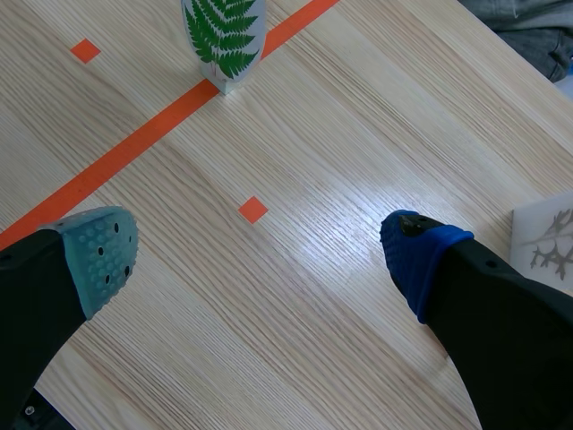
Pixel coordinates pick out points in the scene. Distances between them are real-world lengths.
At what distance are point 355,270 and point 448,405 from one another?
14.4 cm

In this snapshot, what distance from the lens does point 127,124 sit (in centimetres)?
31.6

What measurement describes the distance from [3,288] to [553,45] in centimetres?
71.3

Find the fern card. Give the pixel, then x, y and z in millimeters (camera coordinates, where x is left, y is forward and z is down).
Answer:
(224, 35), at (55, 283, -145)

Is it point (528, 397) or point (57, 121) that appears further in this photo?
point (57, 121)

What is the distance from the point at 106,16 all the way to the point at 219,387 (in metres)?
0.361

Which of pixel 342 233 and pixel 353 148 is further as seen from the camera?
pixel 353 148

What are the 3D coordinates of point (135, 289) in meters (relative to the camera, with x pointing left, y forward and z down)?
(0.126, 0.282, 0.062)

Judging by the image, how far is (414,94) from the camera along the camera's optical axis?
39.5 cm

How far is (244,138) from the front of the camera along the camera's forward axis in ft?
1.106

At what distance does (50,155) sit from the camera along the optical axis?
29.5 cm

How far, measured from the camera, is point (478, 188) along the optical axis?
0.379 m

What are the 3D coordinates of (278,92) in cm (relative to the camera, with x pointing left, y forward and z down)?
(1.3, 35.9, -12.3)

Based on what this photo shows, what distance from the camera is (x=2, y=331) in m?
0.071

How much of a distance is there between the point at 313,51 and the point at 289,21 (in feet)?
0.149

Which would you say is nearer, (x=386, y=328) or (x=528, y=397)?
(x=528, y=397)

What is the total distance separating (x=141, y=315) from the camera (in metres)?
0.278

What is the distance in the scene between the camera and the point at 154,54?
0.341 metres
